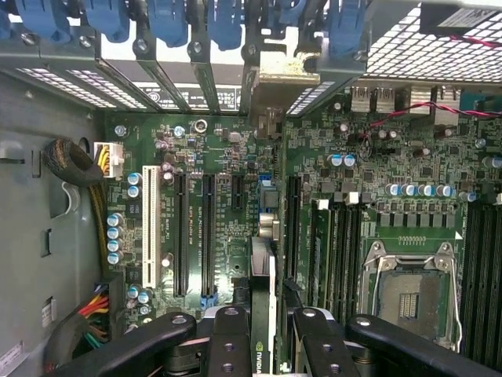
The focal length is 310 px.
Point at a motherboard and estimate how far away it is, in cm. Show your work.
Pixel: (359, 204)
Endpoints: (108, 202), (467, 228)
Size in pixels = sqrt((467 - 108)^2 + (228 - 202)^2) = 360 px
Actual size ≈ 27.4 cm
Depth = focal length * actual size / size in pixels = 310 * 27.4 / 360 = 23.6 cm
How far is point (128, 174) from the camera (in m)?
0.22
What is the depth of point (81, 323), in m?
0.18
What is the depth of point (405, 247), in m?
0.24
